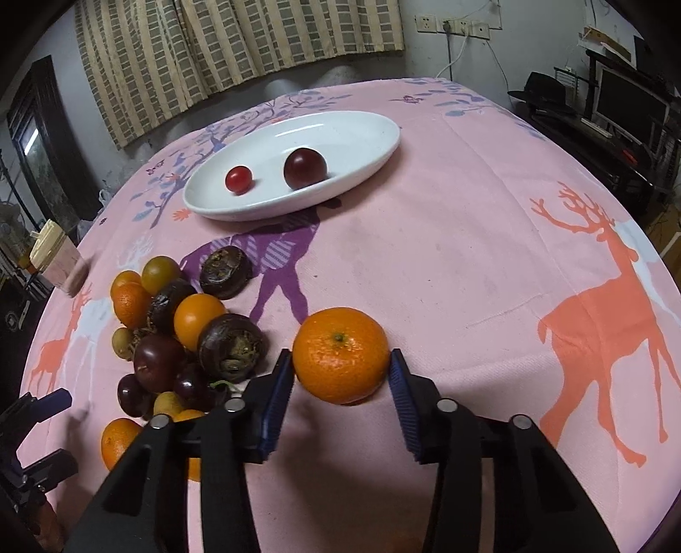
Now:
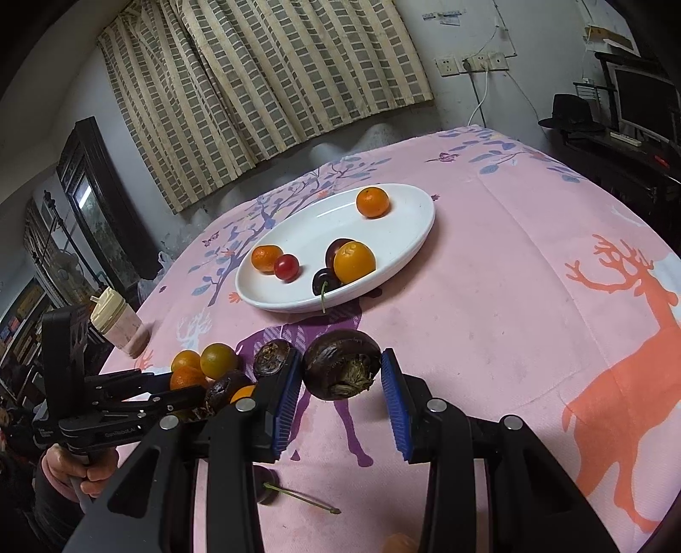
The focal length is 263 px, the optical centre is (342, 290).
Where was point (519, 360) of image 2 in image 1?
[489, 272]
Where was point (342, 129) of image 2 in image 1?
[303, 67]
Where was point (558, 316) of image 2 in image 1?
[525, 240]
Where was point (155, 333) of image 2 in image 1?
[94, 265]
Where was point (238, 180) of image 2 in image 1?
[188, 111]
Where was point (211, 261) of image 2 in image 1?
[154, 187]
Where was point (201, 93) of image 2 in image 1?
[165, 24]
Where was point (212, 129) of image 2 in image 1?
[168, 60]
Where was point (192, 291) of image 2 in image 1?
[133, 217]
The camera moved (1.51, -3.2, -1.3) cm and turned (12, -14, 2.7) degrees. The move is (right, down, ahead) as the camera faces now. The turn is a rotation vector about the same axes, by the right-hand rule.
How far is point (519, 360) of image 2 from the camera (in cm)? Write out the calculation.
Same point in image 1: (489, 272)
Lens distortion: too large to triangulate
Depth ≈ 13.2 cm
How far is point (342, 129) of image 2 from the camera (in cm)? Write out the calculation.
Same point in image 1: (303, 67)
Lens distortion: too large to triangulate
Depth ≈ 98.4 cm
